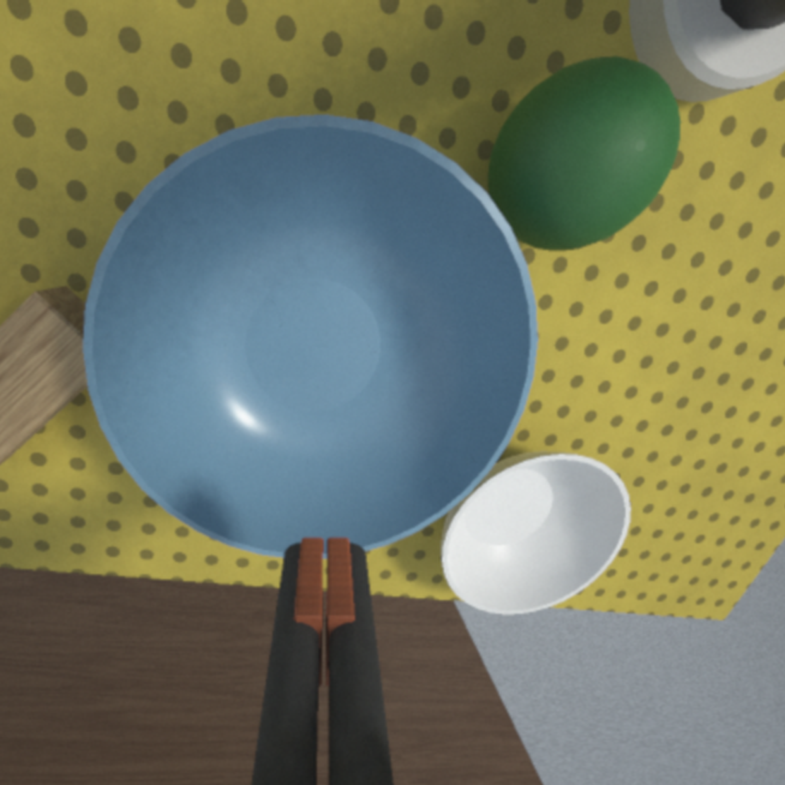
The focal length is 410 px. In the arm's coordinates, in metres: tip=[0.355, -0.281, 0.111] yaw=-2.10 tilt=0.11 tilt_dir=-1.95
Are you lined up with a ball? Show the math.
Ball: at (585, 153)
Where the gripper would land: (306, 429)
Error right in the picture: about 0.093 m
Error up in the picture: about 0.126 m
Picture right, in the arm's axes = (cos(yaw), sin(yaw)) = (cos(-2.10), sin(-2.10)) = (-0.505, -0.863)
Picture up, in the arm's axes = (-sin(yaw), cos(yaw)) = (0.863, -0.505)
Move = error right * picture right + error up * picture up = 0.093 * (-0.505, -0.863) + 0.126 * (0.863, -0.505) = (0.062, -0.144) m
New position = tip + move = (0.355, -0.281) + (0.062, -0.144) = (0.417, -0.425) m
Length of the move = sqrt(0.062^2 + (-0.144)^2) = 0.157 m
Lined up (within 0.02 m)? 0.157 >= 0.02, so no
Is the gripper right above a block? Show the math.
Block: at (5, 388)
Where the gripper would land: (306, 429)
Error right in the picture: about -0.133 m
Error up in the picture: about 0.035 m
Picture right, in the arm's axes = (cos(yaw), sin(yaw)) = (cos(-2.10), sin(-2.10)) = (-0.505, -0.863)
Picture up, in the arm's axes = (-sin(yaw), cos(yaw)) = (0.863, -0.505)
Move = error right * picture right + error up * picture up = -0.133 * (-0.505, -0.863) + 0.035 * (0.863, -0.505) = (0.097, 0.097) m
New position = tip + move = (0.355, -0.281) + (0.097, 0.097) = (0.452, -0.184) m
Length of the move = sqrt(0.097^2 + 0.097^2) = 0.137 m
Lined up (within 0.02 m)? 0.137 >= 0.02, so no
